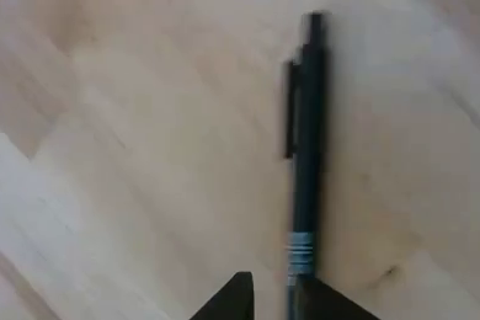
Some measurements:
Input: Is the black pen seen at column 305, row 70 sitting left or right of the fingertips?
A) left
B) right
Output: B
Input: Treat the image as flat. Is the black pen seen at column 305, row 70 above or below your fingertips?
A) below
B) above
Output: B
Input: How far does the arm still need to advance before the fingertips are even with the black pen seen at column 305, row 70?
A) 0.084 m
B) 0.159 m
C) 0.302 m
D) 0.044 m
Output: D
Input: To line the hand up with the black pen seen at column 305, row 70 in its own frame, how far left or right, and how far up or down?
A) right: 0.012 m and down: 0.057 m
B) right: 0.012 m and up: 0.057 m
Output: B
